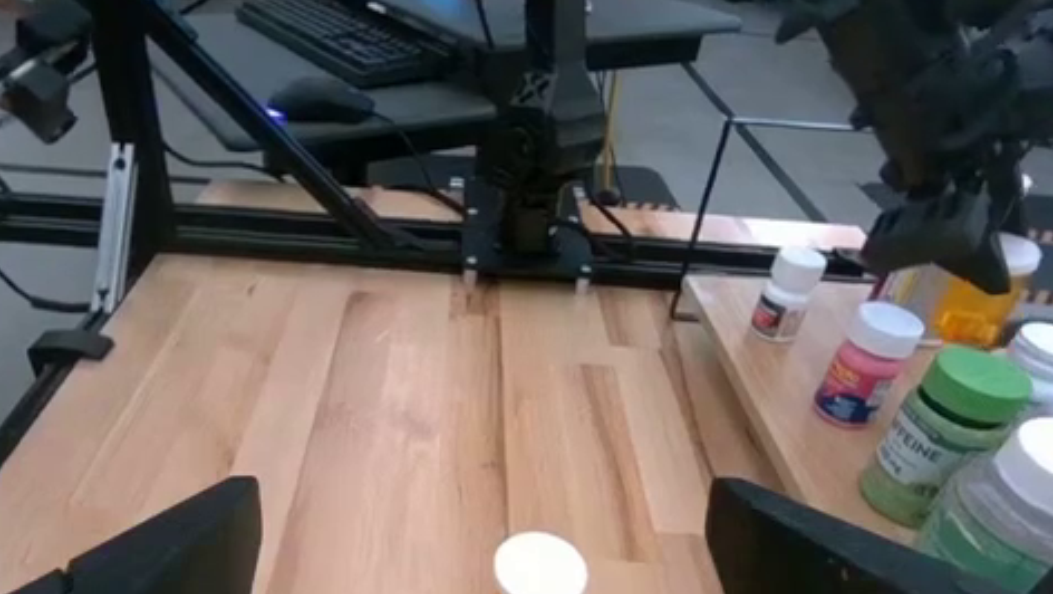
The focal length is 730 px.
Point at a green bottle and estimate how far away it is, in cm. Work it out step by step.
Pixel: (958, 412)
Edges: (887, 517), (999, 356)
Span in pixels = √((999 - 887)² + (517 - 356)²) = 196 px
Actual span ≈ 10.6 cm
Distance from the camera = focal length · actual span / span in pixels = 730 · 10.6 / 196 = 39.5 cm
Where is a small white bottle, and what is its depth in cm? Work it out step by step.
Pixel: (799, 264)
Edges: (766, 339), (806, 249)
Span in pixels = √((806 - 766)² + (339 - 249)²) = 98 px
Actual span ≈ 7.2 cm
Distance from the camera = focal length · actual span / span in pixels = 730 · 7.2 / 98 = 53.6 cm
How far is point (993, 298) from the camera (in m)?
0.46
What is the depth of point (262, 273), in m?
0.69
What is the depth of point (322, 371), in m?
0.57
